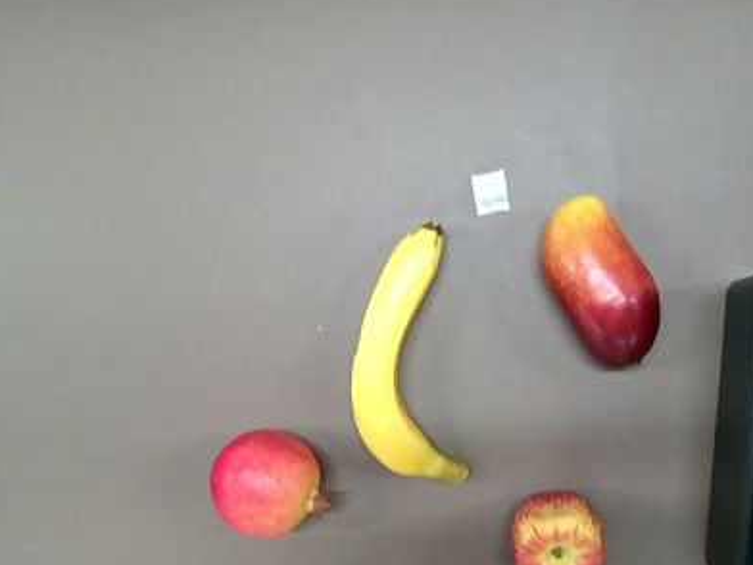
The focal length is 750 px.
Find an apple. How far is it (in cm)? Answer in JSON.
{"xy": [558, 527], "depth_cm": 50.4}
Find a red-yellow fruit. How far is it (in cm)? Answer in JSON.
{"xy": [600, 279], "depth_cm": 49.4}
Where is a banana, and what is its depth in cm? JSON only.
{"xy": [390, 433], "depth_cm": 53.5}
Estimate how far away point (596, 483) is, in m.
0.56
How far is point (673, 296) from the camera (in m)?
0.55
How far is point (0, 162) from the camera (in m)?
0.57
